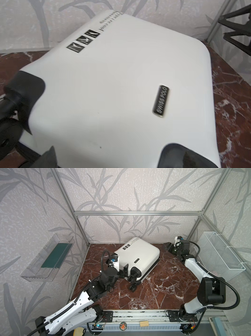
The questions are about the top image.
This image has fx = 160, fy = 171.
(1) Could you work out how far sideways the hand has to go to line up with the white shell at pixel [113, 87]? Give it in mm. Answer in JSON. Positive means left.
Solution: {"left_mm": 5}
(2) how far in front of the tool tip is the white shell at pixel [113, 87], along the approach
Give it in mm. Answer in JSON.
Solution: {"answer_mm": 139}
